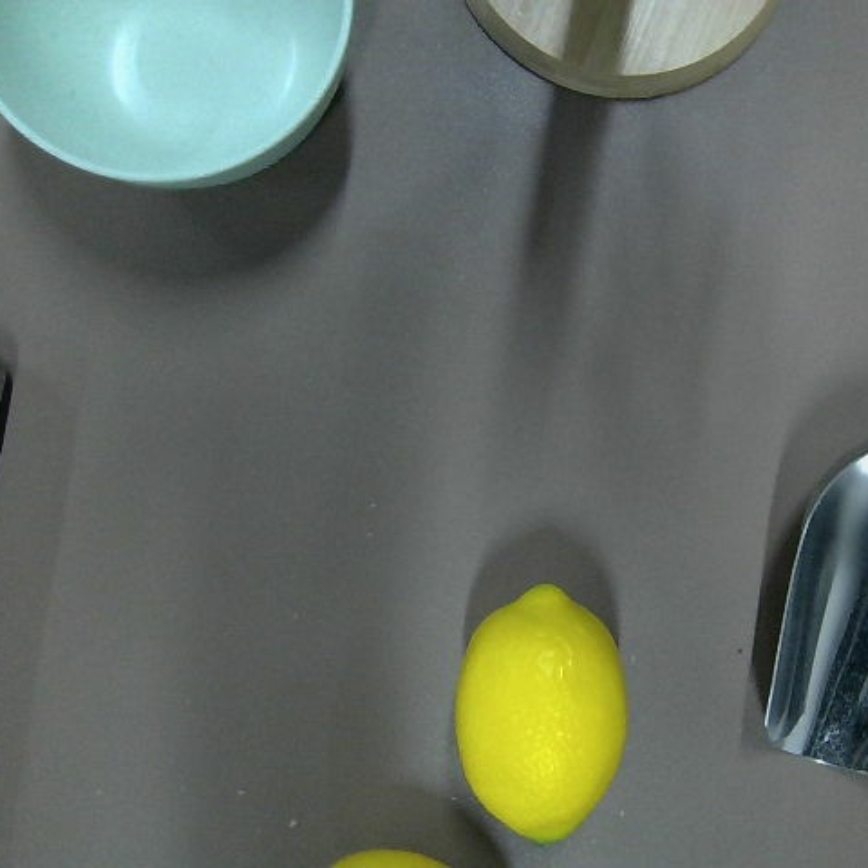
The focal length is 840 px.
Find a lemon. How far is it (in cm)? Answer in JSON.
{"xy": [543, 682], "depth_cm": 29.0}
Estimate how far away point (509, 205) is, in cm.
35.4
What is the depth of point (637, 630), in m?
0.354
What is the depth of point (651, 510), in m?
0.356
